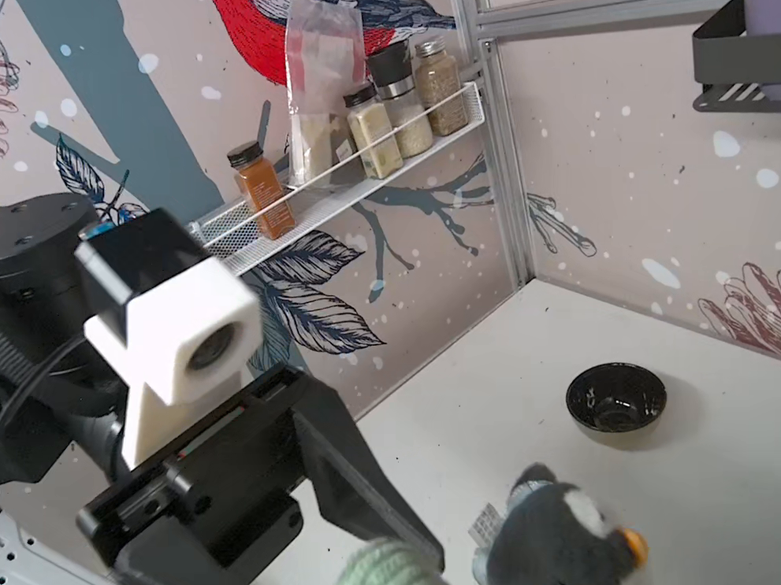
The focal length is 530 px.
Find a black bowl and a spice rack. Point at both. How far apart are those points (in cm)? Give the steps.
Black bowl: pixel (615, 395), depth: about 69.3 cm
Spice rack: pixel (241, 241), depth: about 69.2 cm
Gap across the image: about 52.2 cm
Depth gap = 69.3 - 69.2 = 0.1 cm
Distance = sqrt(gap across the image^2 + depth gap^2) = sqrt(52.2^2 + 0.1^2) = 52.2 cm
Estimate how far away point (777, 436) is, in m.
0.611
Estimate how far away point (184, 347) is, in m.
0.150
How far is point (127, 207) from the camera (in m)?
0.669
